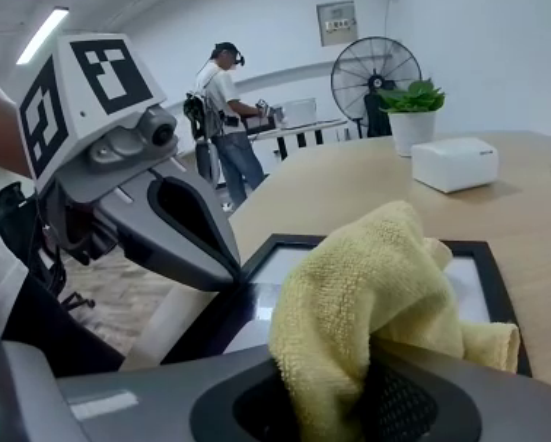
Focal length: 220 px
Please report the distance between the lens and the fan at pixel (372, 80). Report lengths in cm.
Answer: 168.8
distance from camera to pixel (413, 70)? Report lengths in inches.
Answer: 60.4
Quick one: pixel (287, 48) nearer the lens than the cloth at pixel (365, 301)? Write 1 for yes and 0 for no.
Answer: 0
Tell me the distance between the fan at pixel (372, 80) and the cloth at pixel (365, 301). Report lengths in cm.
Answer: 223.9
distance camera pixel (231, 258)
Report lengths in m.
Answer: 0.169
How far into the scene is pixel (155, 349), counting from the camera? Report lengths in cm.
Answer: 15.4
